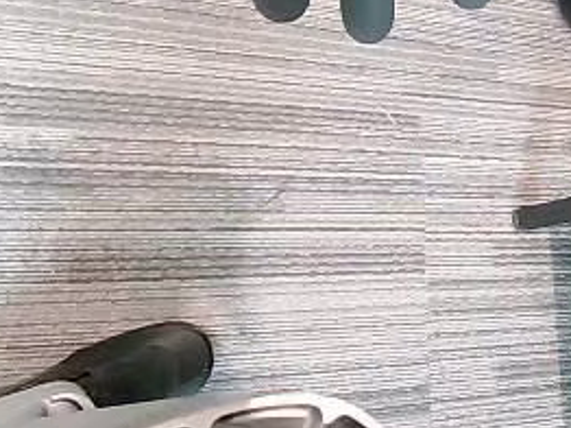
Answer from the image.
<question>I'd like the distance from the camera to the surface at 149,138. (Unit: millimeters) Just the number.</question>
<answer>567</answer>
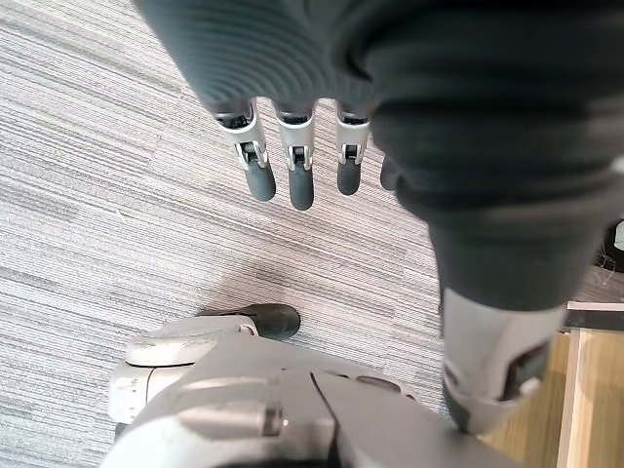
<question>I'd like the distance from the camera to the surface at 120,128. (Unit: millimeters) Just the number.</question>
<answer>525</answer>
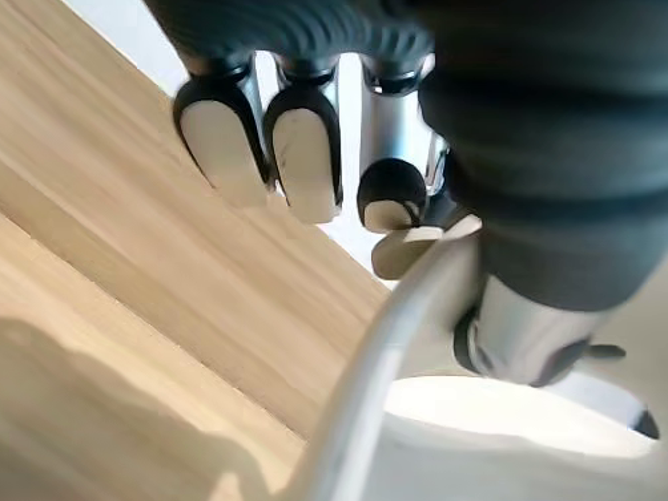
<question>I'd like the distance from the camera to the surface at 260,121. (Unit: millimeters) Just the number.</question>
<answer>95</answer>
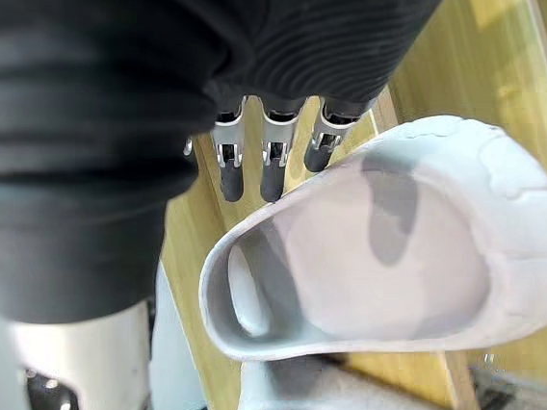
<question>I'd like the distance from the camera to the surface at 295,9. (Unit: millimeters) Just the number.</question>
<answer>52</answer>
